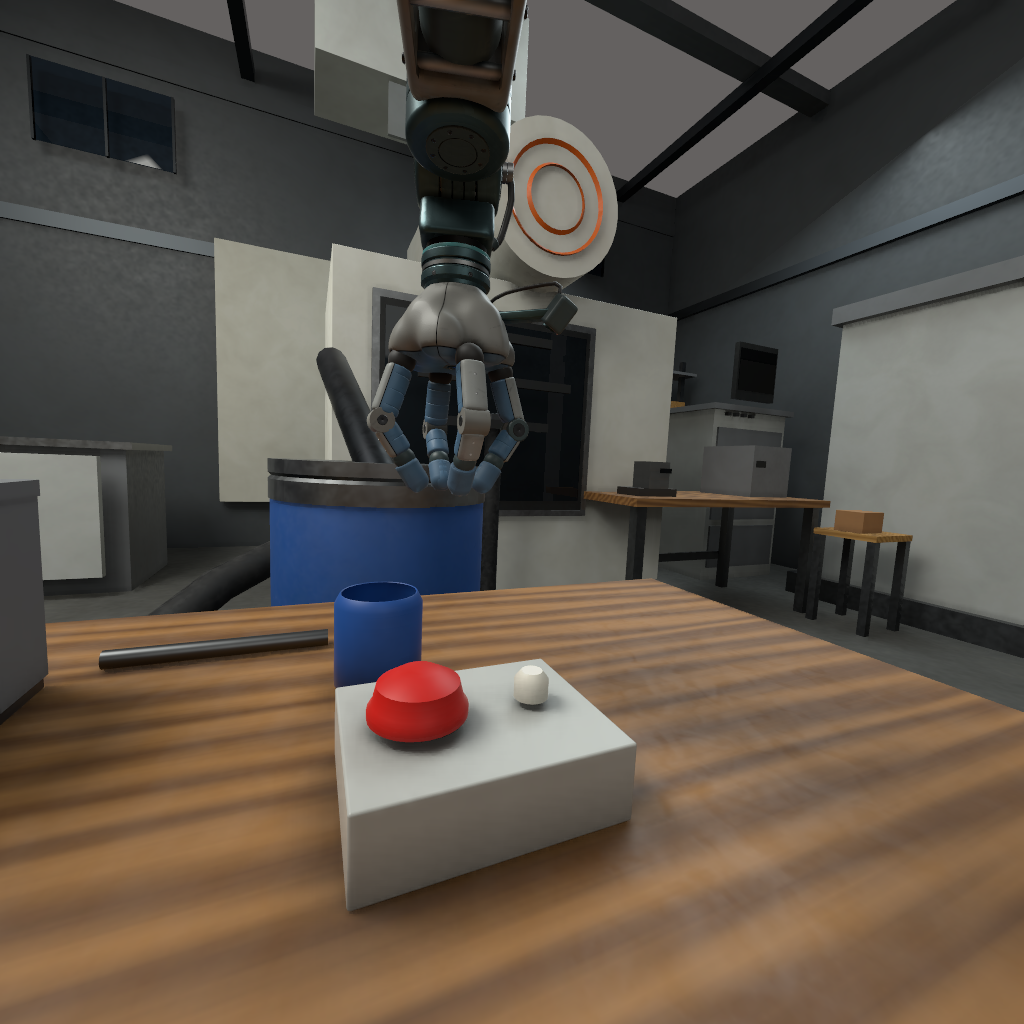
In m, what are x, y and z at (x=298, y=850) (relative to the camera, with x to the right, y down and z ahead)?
(-0.127, 0.201, 0.273)

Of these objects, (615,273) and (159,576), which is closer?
(159,576)

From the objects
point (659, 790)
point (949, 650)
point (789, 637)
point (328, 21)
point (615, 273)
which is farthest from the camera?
point (615, 273)

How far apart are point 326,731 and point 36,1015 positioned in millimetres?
208

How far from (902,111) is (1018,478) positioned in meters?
3.71

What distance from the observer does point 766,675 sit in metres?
0.54

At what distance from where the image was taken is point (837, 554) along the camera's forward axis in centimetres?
376.7

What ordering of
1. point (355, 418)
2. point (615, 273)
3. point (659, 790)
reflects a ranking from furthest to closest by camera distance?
1. point (615, 273)
2. point (355, 418)
3. point (659, 790)

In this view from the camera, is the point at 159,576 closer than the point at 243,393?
Yes

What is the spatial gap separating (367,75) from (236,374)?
112.15 inches

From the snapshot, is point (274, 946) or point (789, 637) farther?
point (789, 637)

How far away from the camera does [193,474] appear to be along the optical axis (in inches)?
187.60

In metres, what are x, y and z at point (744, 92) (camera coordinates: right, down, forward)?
(2.262, -4.082, 4.477)

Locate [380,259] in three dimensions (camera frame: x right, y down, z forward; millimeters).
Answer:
(-721, -1385, 2524)

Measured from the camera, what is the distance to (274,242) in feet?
15.82

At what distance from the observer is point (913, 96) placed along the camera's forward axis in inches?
160.95

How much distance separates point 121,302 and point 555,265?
172.07 inches

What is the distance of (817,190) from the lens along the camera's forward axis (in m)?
4.86

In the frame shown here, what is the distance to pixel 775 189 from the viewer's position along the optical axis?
17.399 ft

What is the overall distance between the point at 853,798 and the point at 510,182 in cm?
55.9

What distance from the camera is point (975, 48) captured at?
3.71 metres

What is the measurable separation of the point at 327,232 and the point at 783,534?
19.894 ft

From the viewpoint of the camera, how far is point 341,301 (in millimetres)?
2470
